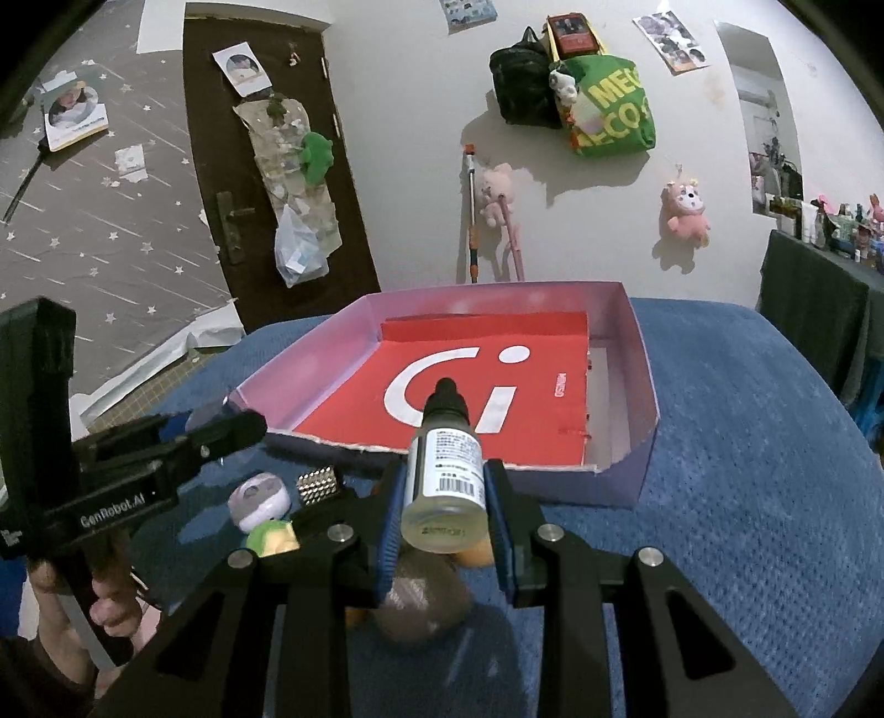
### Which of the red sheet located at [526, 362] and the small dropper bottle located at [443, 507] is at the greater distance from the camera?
red sheet

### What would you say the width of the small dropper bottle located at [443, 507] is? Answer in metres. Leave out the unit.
0.024

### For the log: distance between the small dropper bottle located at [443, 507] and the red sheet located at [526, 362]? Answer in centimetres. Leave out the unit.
25.5

